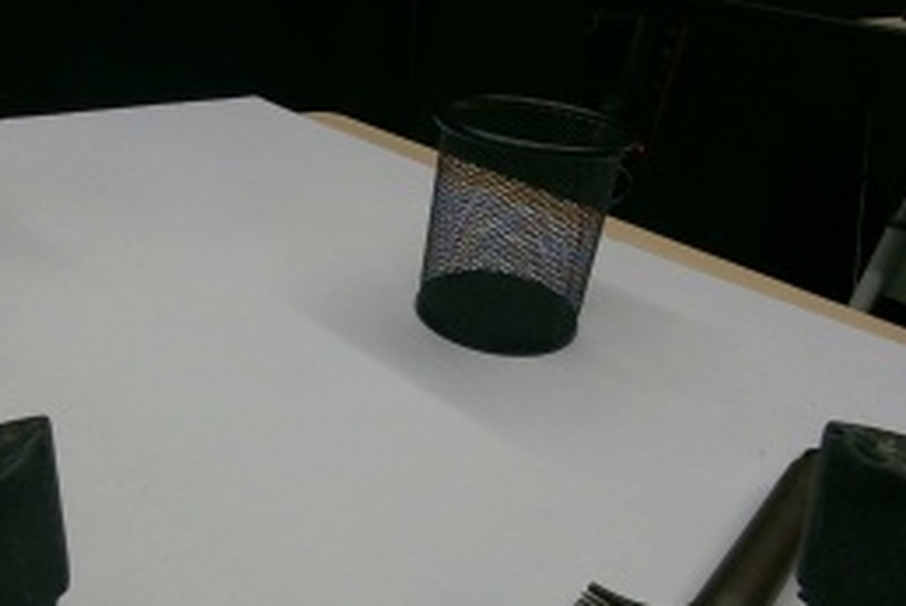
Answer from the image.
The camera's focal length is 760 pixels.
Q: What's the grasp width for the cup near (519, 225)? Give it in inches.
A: About 3.1in.
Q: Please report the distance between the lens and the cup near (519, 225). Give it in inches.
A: About 12.8in.
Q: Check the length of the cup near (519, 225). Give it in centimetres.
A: About 12.5cm.
